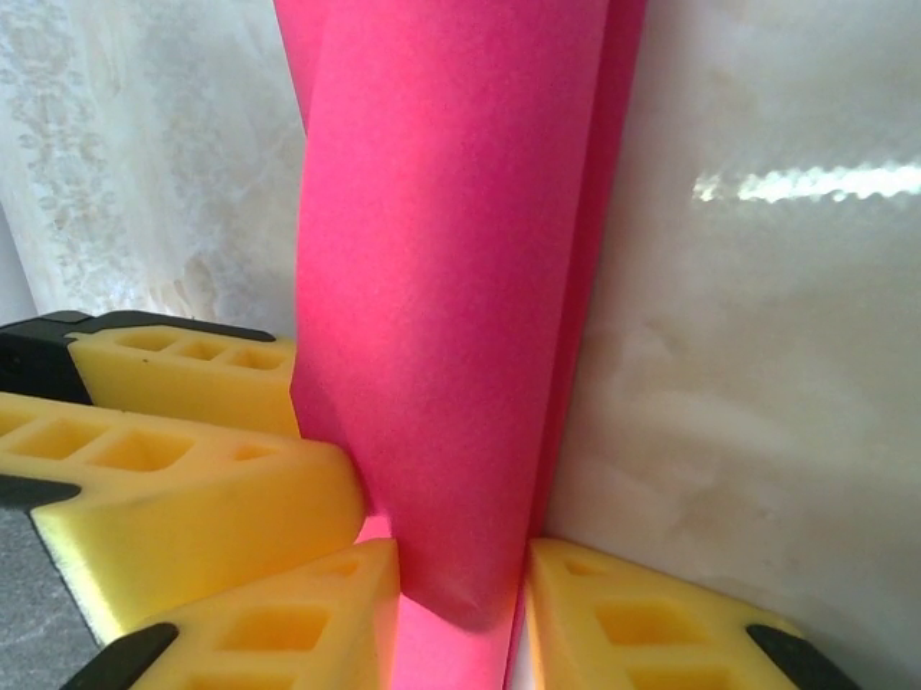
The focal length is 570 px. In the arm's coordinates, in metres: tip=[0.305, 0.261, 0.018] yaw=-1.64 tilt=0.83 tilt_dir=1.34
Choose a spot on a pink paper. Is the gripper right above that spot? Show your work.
Pink paper: at (452, 121)
Where the gripper would land: (464, 564)
Offset right in the picture ≈ 0.002 m
Offset up in the picture ≈ 0.068 m
Picture right, in the arm's axes = (cos(yaw), sin(yaw)) = (cos(-1.64), sin(-1.64)) = (-0.069, -0.998)
Picture up, in the arm's axes = (-sin(yaw), cos(yaw)) = (0.998, -0.069)
Move = offset right × picture right + offset up × picture up = 0.002 × (-0.069, -0.998) + 0.068 × (0.998, -0.069) = (0.068, -0.007) m
Goal = tip + move = (0.305, 0.261) + (0.068, -0.007) = (0.373, 0.254) m
Distance to move = √(0.068² + (-0.007)²) = 0.068 m
Lined up (within 0.02 m)? 0.068 ≥ 0.02, so no
